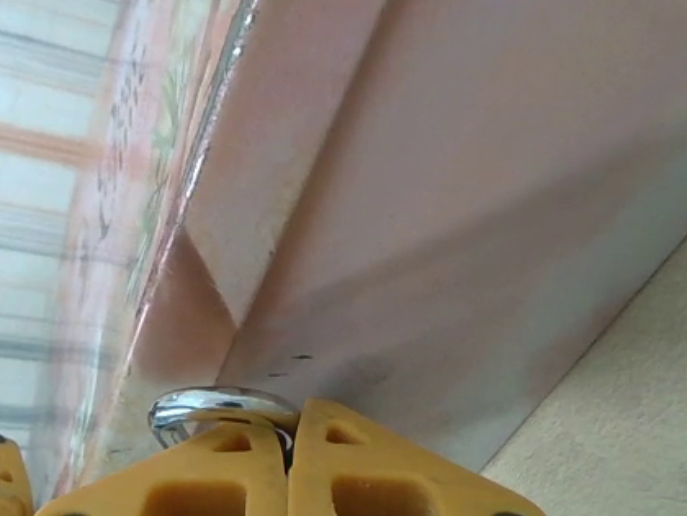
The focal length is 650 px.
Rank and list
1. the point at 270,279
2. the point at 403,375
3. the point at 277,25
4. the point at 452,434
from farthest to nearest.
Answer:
the point at 452,434 → the point at 403,375 → the point at 270,279 → the point at 277,25

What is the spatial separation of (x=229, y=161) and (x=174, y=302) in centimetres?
2.3

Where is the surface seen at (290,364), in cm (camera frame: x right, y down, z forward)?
(-0.9, 1.7, 10.4)

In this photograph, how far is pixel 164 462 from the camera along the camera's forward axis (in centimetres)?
7.6

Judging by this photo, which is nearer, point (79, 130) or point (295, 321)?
point (295, 321)

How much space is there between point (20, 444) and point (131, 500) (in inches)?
28.41

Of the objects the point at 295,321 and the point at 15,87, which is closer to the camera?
the point at 295,321

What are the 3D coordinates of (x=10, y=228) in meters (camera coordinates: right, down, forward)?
(-0.367, -0.032, 0.680)

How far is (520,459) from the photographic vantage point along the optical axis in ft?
0.463

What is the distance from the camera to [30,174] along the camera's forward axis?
2.262 ft

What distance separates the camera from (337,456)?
0.078 metres

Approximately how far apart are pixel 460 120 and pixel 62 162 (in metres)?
0.714

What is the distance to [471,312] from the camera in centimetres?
11.0

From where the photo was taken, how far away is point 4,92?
0.674 meters

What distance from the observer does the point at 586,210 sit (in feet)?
0.335

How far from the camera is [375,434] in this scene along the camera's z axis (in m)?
0.084

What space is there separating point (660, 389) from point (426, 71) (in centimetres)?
7.4
